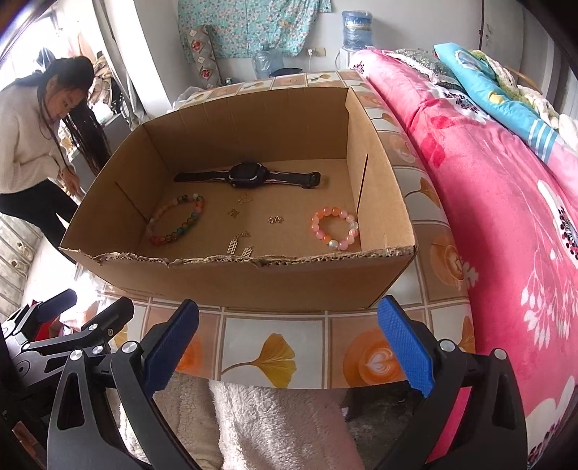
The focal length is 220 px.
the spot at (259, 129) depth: 273mm
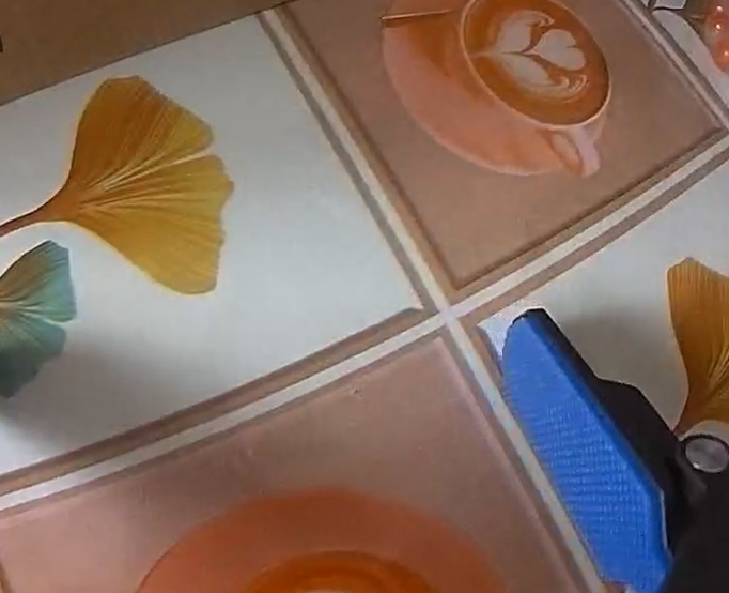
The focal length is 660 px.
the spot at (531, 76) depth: 152mm
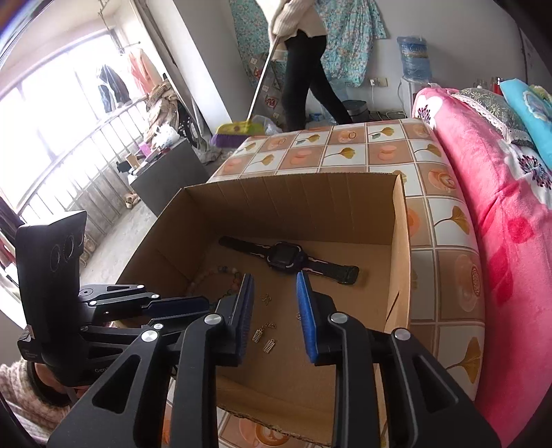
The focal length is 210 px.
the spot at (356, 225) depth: 244mm
